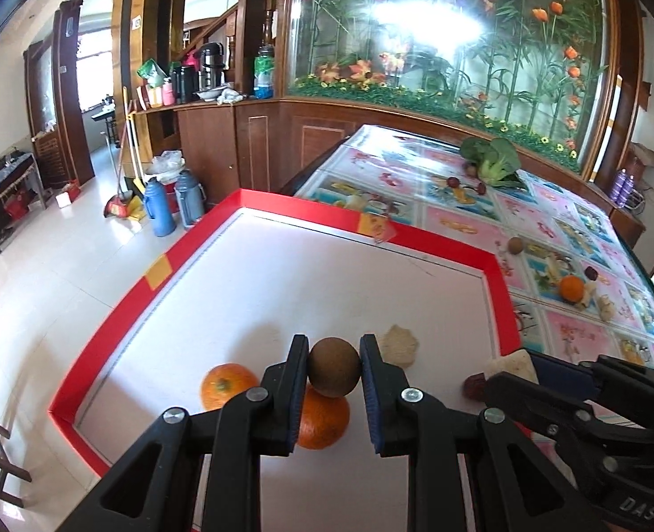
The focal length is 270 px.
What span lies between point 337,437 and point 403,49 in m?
1.462

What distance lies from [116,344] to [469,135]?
4.712 feet

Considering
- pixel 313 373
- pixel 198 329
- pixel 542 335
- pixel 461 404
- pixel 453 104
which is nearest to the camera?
pixel 313 373

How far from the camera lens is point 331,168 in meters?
0.388

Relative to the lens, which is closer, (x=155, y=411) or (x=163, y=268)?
(x=155, y=411)

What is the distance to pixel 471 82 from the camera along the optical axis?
0.992 m

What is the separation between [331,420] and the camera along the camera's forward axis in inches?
4.17

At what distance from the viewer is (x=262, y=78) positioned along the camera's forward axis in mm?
1133

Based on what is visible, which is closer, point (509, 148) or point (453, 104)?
point (509, 148)

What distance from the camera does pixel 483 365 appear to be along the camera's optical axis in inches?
6.35

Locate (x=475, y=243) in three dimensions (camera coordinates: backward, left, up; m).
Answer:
(-0.296, -0.179, 0.029)

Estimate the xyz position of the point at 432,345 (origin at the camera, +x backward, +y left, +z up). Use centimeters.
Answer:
(-17.3, -7.3, -5.5)

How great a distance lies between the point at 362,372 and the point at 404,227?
0.526 feet

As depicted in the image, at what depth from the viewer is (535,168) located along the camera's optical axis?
105.0 centimetres

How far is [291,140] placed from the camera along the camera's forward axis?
4.476 feet

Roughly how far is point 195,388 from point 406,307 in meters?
0.156

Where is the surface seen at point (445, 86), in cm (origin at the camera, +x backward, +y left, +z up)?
(-105.2, -57.6, 89.4)

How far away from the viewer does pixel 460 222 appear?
0.329m

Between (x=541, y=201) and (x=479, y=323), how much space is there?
0.476 metres

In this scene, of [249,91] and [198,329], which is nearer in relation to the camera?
[198,329]

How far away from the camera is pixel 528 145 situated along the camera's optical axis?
1050 mm

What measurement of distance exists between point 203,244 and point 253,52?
1.466m

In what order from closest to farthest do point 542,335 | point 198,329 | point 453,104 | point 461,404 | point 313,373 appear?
point 313,373 → point 461,404 → point 198,329 → point 542,335 → point 453,104
